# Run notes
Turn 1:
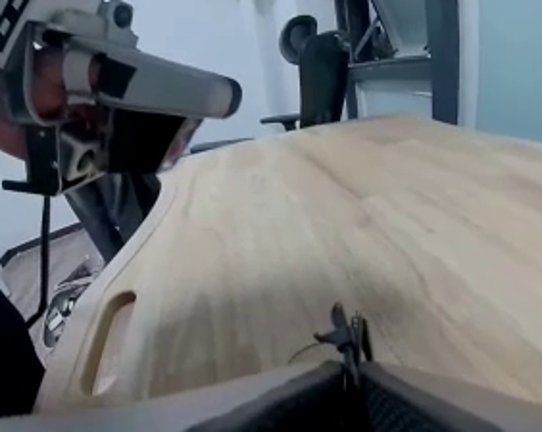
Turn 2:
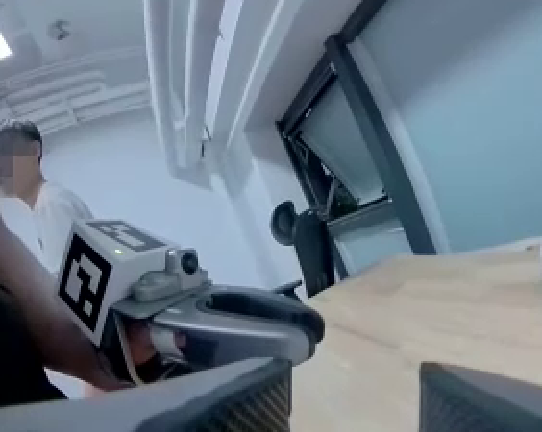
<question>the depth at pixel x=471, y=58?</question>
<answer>~0.796 metres</answer>
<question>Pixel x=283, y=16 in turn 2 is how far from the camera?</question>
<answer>~1.191 metres</answer>
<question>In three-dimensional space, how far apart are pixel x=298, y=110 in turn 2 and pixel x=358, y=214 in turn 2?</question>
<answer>~0.817 metres</answer>
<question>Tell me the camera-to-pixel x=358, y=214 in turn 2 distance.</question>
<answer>~1.698 metres</answer>
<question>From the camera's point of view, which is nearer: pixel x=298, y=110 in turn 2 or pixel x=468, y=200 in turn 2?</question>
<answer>pixel x=468, y=200 in turn 2</answer>
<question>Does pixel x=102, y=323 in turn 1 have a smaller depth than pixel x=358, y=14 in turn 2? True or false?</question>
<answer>true</answer>
